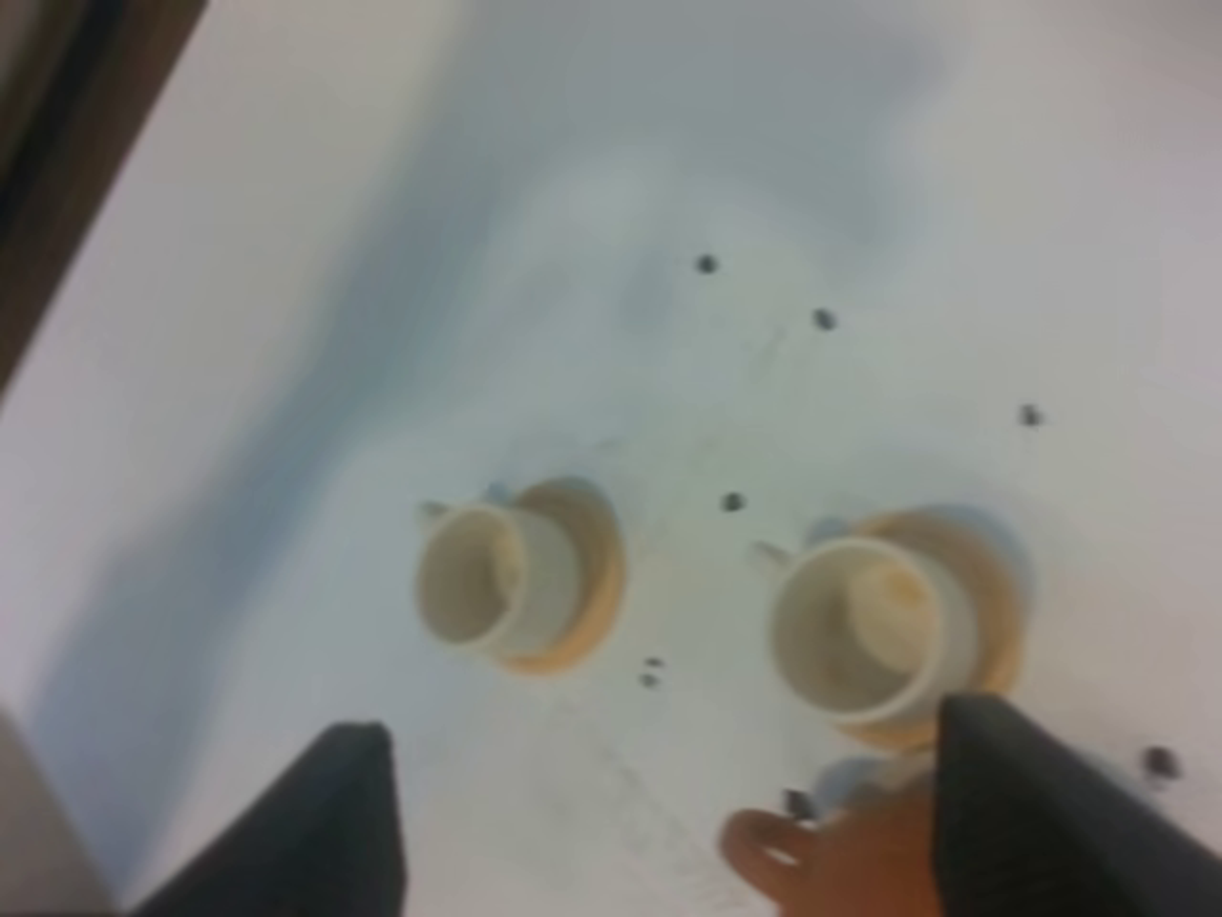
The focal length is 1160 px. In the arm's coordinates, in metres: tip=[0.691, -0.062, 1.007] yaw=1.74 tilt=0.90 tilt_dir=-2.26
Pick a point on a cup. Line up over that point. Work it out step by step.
Cup: pixel (499, 574)
Spot straight below the gripper: (1200, 745)
Error right in the picture ≈ -0.238 m
Error up in the picture ≈ 0.065 m
Picture right, in the arm's axes = (cos(yaw), sin(yaw)) = (cos(1.74), sin(1.74)) = (-0.168, 0.986)
Picture up, in the arm's axes = (-sin(yaw), cos(yaw)) = (-0.986, -0.168)
Move = error right × picture right + error up × picture up = -0.238 × (-0.168, 0.986) + 0.065 × (-0.986, -0.168) = (-0.024, -0.246) m
Goal = tip + move = (0.691, -0.062) + (-0.024, -0.246) = (0.667, -0.308) m
Distance to move = √((-0.024)² + (-0.246)²) = 0.247 m
Lined up before moving (within 0.02 m)? 0.247 ≥ 0.02, so no
